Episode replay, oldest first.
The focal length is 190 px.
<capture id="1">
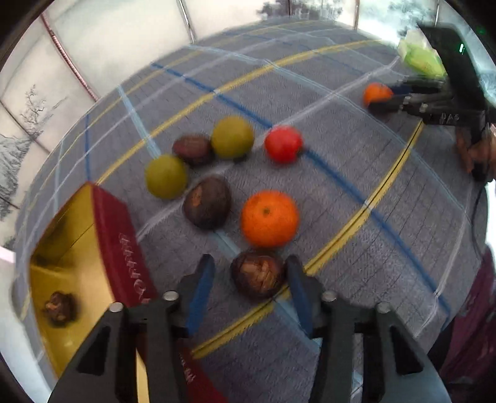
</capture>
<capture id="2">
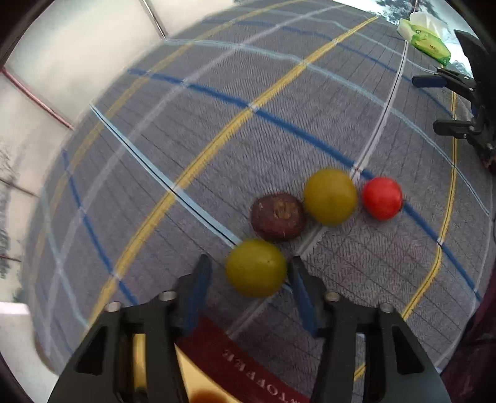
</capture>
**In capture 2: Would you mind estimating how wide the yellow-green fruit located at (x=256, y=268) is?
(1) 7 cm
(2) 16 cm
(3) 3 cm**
(3)

